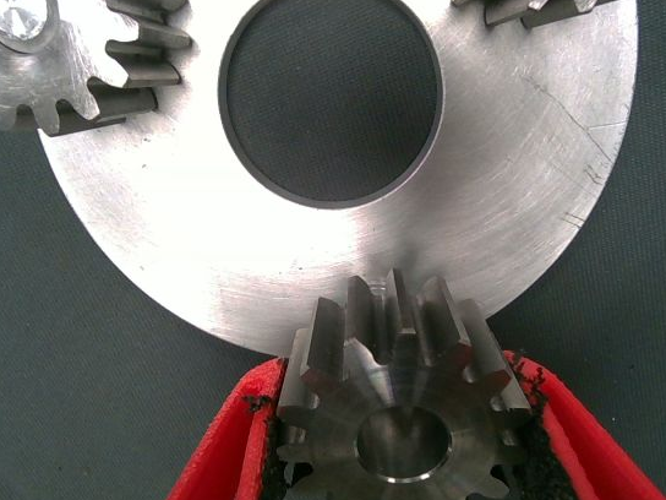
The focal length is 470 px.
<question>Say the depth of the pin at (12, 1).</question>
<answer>~0.078 m</answer>
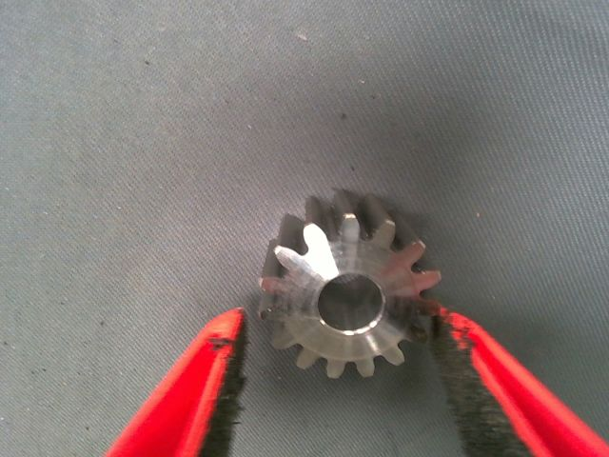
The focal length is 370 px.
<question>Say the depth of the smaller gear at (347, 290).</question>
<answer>~0.091 m</answer>
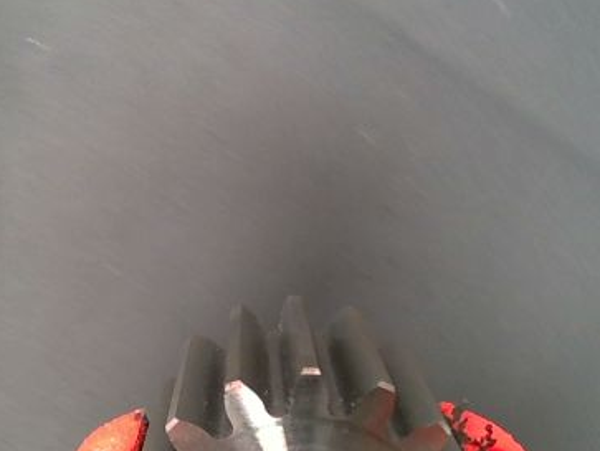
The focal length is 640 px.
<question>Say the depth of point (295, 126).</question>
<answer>~0.170 m</answer>
